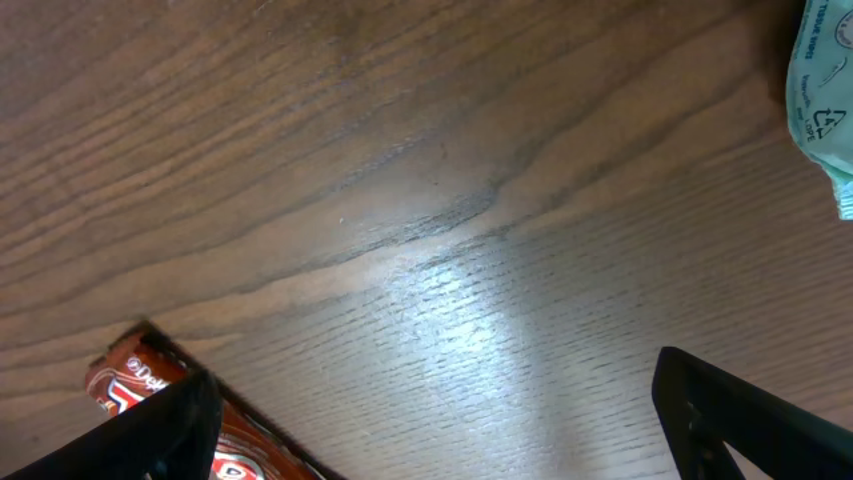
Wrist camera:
Q1. From the camera's view, if the gripper moved a little rightward, would the space between it and the pale teal-and-white packet seen at (825, 92) get larger or smaller?
A1. smaller

Q2. Suppose the picture is rotated 180 degrees. Which side of the gripper would the red candy bar seen at (253, 452) then be on, left or right?
A2. right

Q3. If the photo is trimmed a little at a time from the bottom, which of the pale teal-and-white packet seen at (825, 92) or the red candy bar seen at (253, 452) gets cut off first?
A3. the red candy bar

Q4. If I want a cropped picture showing the pale teal-and-white packet seen at (825, 92) without the red candy bar seen at (253, 452), should I cut from the left or right side?
A4. left

Q5. Suppose the image is a map with north at the bottom. Is the red candy bar seen at (253, 452) north of the pale teal-and-white packet seen at (825, 92)?
A5. yes

